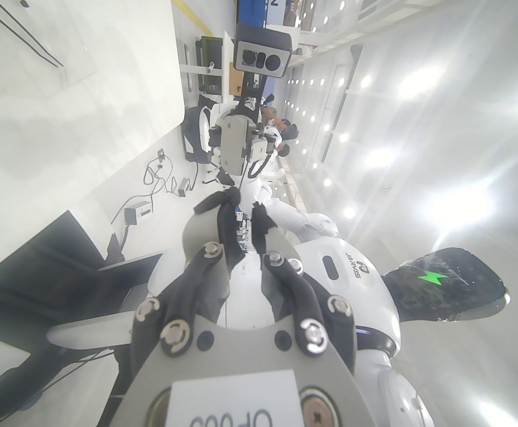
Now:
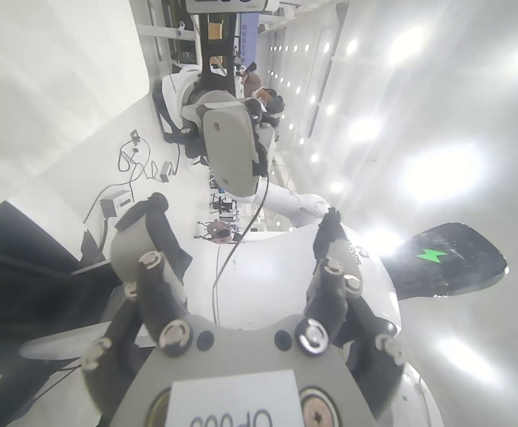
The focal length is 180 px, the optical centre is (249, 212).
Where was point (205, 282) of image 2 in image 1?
hidden
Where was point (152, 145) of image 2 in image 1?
[174, 163]
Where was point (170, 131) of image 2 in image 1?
[191, 151]
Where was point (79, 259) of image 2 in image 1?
[104, 258]
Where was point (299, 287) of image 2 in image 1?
hidden
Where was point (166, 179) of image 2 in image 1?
[183, 194]
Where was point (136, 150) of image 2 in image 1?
[160, 166]
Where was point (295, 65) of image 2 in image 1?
[311, 96]
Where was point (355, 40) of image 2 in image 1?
[368, 76]
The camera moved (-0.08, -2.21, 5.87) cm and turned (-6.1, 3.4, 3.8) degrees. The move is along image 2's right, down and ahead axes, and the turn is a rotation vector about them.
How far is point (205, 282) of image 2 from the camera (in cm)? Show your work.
In image 1: hidden, so can't triangulate
Depth: about 41.3 cm
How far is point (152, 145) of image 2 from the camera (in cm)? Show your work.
In image 1: (174, 163)
Lens distortion: small
Corrected for the turn = (174, 163) rotated by (6.1, -3.4, -3.8) degrees = (154, 146)
Disparity in x = 154 - 152 = 2 px, too small to triangulate
Depth: about 189.6 cm
